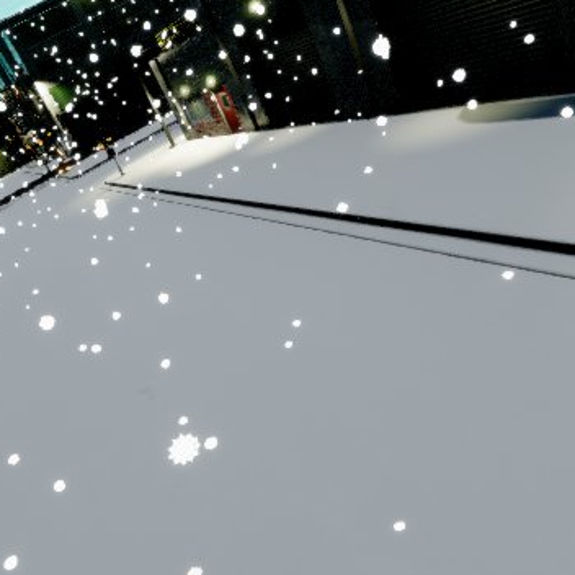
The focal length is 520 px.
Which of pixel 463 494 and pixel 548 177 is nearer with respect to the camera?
pixel 463 494

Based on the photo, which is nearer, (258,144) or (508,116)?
(508,116)

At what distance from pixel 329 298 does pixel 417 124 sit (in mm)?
7712

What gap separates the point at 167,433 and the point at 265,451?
6.01 ft

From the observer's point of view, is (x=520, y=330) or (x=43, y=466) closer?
(x=520, y=330)

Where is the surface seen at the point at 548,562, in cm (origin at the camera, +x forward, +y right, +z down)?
(447, 199, 215)

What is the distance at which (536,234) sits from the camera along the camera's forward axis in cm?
796

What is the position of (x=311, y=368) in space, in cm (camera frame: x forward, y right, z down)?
(770, 29, 116)

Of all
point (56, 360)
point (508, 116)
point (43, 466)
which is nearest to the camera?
point (43, 466)

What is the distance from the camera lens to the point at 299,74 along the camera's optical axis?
19.9m

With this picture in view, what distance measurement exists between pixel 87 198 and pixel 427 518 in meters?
29.5

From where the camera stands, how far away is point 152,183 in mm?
23791

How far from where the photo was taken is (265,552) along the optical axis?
5347 mm

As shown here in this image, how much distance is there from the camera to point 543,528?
15.4 ft

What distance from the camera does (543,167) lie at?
9.72 metres

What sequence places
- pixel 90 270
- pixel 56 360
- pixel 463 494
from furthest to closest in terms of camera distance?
pixel 90 270
pixel 56 360
pixel 463 494

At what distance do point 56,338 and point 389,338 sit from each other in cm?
887

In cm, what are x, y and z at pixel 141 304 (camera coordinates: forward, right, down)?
(1234, -360, 41)

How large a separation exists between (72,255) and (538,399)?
17.6 m

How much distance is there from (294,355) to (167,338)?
129 inches

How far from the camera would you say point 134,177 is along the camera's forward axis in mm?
27699

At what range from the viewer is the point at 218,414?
758 centimetres

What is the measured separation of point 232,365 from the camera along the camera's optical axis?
855cm
